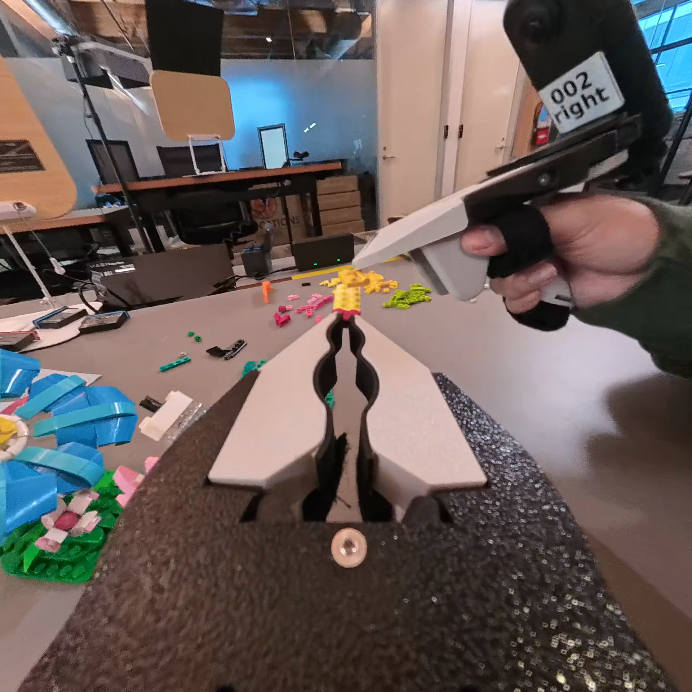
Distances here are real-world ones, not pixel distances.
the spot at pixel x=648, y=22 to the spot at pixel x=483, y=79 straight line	2.13 m.
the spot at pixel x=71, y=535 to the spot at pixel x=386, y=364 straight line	0.19 m.
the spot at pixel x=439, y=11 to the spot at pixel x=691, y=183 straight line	3.63 m.
